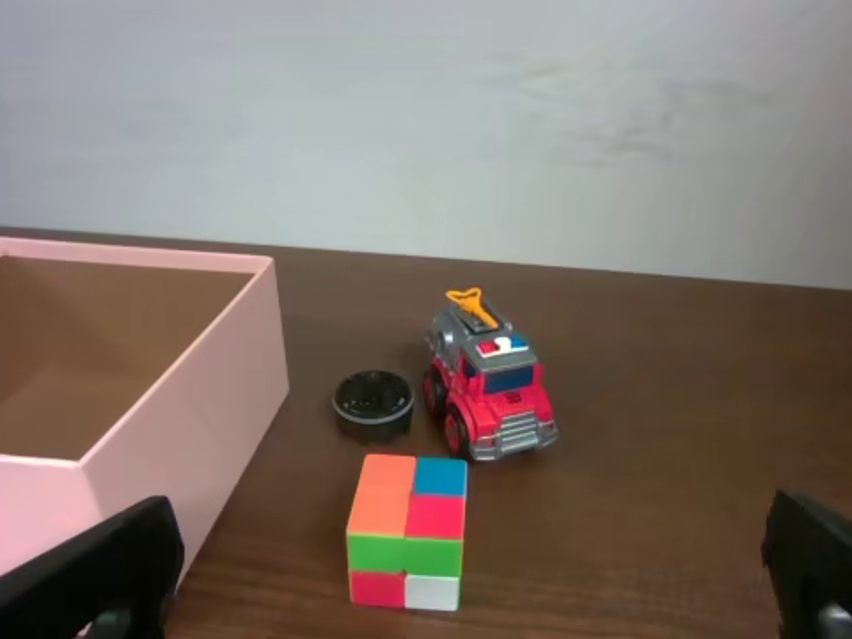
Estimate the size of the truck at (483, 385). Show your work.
Actual span ≈ 11.2 cm
Edge pixels: (460, 291), (501, 456)
Span in the image = √((501 - 460)² + (456 - 291)²) = 170 px
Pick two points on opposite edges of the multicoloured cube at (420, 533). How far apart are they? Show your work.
Actual span ≈ 4.9 cm
Edge pixels: (348, 528), (462, 536)
Span in the image = √((462 - 348)² + (536 - 528)²) = 114 px
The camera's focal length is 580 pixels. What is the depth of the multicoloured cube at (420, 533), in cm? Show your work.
Depth = focal length · actual span / span in the image = 580 · 4.9 / 114 = 24.9 cm
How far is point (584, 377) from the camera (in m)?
0.44
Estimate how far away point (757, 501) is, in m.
0.34
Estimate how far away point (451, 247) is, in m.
0.64
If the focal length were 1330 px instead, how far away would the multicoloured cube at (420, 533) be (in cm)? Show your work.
Depth = focal length · actual span / span in the image = 1330 · 4.9 / 114 = 57.2 cm
